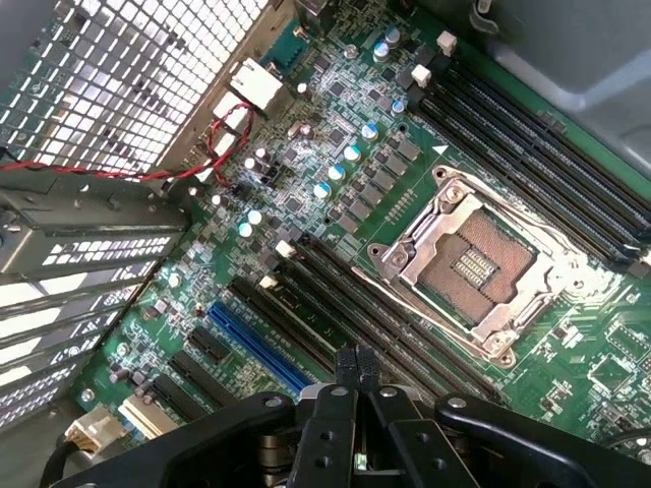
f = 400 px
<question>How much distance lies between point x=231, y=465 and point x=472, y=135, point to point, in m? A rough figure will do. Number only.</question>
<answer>0.20</answer>
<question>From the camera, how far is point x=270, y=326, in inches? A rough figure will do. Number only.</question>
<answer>9</answer>
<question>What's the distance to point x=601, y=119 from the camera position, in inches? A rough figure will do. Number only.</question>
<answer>8</answer>
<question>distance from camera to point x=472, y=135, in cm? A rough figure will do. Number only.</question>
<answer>22</answer>
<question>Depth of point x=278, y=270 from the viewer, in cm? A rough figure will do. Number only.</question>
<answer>22</answer>
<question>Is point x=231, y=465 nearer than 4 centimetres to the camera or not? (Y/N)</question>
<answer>N.</answer>
